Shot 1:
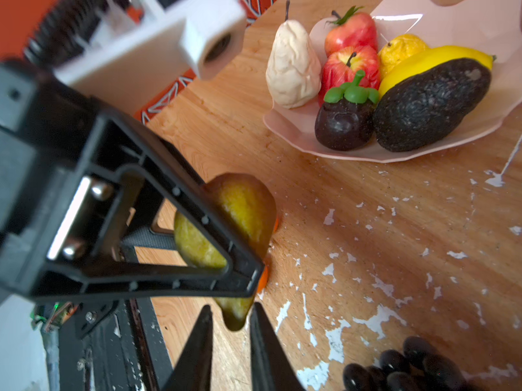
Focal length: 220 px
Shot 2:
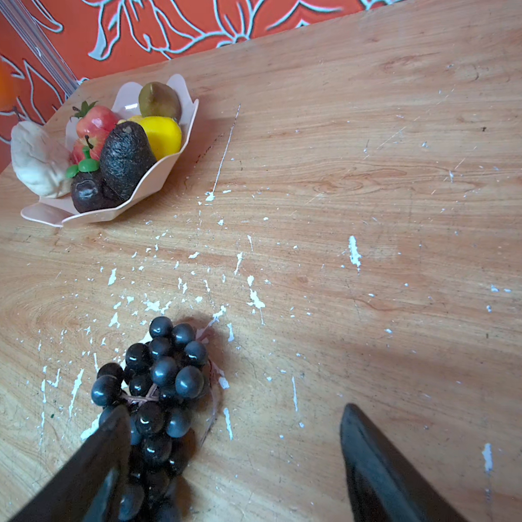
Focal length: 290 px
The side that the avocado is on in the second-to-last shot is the right.
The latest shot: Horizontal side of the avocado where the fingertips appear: right
